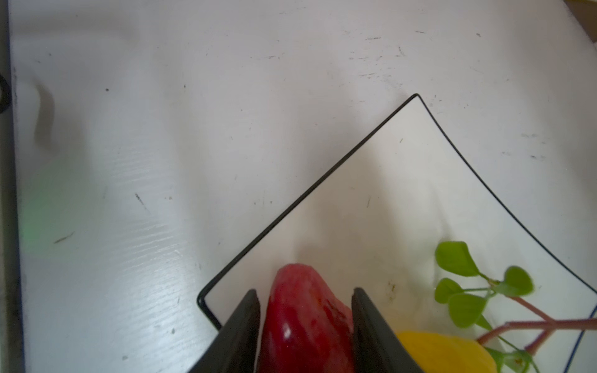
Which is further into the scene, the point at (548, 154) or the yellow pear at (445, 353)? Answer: point at (548, 154)
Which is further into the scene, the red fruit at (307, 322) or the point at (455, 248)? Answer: point at (455, 248)
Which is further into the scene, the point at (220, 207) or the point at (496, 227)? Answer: point at (496, 227)
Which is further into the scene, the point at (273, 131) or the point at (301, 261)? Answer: point at (273, 131)
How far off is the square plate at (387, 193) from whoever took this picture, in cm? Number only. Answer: 16.7
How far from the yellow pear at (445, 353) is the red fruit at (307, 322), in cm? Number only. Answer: 8.5
